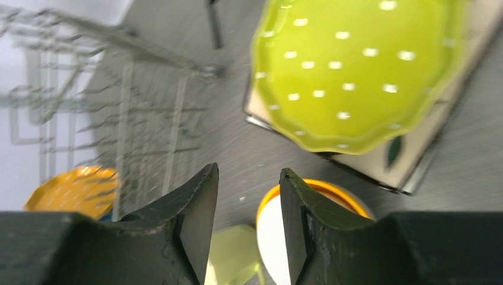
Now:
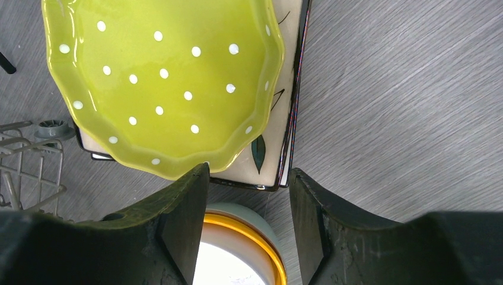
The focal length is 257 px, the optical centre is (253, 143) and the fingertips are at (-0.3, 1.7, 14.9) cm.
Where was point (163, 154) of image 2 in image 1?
[307, 129]
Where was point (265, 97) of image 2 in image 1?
[422, 103]
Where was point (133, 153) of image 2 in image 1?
[283, 121]
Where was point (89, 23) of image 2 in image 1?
[294, 19]
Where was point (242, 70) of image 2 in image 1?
[408, 75]
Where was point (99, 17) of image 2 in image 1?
[304, 15]
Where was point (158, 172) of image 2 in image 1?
[300, 141]
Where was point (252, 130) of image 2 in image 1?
[399, 128]
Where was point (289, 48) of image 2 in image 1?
[465, 63]
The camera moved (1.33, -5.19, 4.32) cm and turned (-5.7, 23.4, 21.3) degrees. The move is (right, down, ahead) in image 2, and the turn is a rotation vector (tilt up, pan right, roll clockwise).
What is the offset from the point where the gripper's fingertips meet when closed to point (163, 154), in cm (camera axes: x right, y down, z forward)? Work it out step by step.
Match in image 1: (307, 129)
Lens distortion: small
With the camera's turn undone = (307, 129) rotated by (5.7, -23.4, -21.3) degrees = (189, 104)
Parallax in y = 104 - 154 = -50 px
Pixels from centre = 104 - 143 = -39 px
Depth = (focal length * move down - pixels from centre * move ahead) / parallax = (257 * (-5.19) - (-39) * 4.32) / (-50) = (-1333.83 - (-168.48)) / (-50) = -1165.35 / (-50) = 23.3 cm
Right of the camera = (x - centre x) * depth / focal length = (163 - 253) * 23.3 / 257 = -8.2 cm
Down from the camera = (y - centre y) * depth / focal length = (154 - 143) * 23.3 / 257 = 1.0 cm
Offset = (right, down, depth) - fingertips = (-8.2, 1.0, 23.3) - (-0.3, 1.7, 14.9) = (-7.9, -0.7, 8.4) cm
Is that point where the fingertips would close? no
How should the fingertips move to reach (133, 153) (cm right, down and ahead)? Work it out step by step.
Match in image 1: (283, 121)
Lens distortion: small
With the camera's turn undone = (283, 121) rotated by (5.7, -23.4, -21.3) degrees = (162, 104)
Parallax in y = 104 - 153 = -49 px
Pixels from centre = 104 - 143 = -39 px
Depth = (focal length * move down - pixels from centre * move ahead) / parallax = (257 * (-5.19) - (-39) * 4.32) / (-49) = (-1333.83 - (-168.48)) / (-49) = -1165.35 / (-49) = 23.8 cm
Right of the camera = (x - centre x) * depth / focal length = (133 - 253) * 23.8 / 257 = -11.1 cm
Down from the camera = (y - centre y) * depth / focal length = (153 - 143) * 23.8 / 257 = 0.9 cm
Offset = (right, down, depth) - fingertips = (-11.1, 0.9, 23.8) - (-0.3, 1.7, 14.9) = (-10.8, -0.8, 8.9) cm
Is that point where the fingertips would close? no
